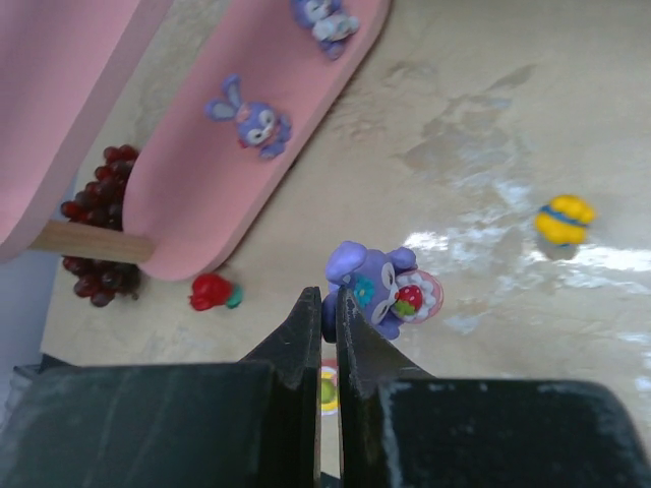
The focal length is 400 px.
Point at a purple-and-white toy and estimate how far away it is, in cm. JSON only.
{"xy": [262, 127], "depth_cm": 32.1}
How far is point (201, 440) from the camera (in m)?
0.03
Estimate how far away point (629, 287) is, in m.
0.25
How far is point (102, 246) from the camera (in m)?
0.37
